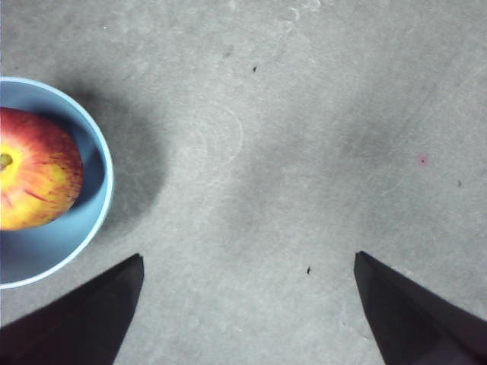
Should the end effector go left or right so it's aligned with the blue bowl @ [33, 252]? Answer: Left, I think.
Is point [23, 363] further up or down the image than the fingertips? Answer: Point [23, 363] is further down in the image.
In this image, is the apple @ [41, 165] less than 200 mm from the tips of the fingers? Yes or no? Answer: yes
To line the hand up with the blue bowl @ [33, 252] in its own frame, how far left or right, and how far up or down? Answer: It's 138 mm to the left and 50 mm down in the gripper's frame.
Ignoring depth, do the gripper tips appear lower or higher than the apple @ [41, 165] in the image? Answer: In the image, the gripper tips appear lower than the apple @ [41, 165].
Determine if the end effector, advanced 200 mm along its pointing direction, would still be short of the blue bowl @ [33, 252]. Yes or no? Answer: no
